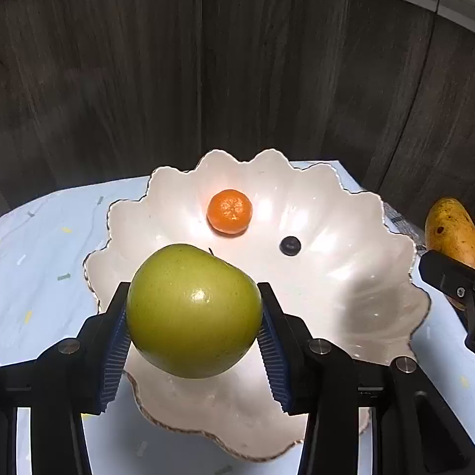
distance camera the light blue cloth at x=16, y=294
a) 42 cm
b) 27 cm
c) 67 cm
b) 27 cm
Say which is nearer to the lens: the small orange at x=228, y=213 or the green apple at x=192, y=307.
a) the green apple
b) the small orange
a) the green apple
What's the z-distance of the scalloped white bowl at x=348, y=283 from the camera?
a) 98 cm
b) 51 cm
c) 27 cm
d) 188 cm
c) 27 cm
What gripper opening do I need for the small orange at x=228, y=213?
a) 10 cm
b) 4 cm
b) 4 cm
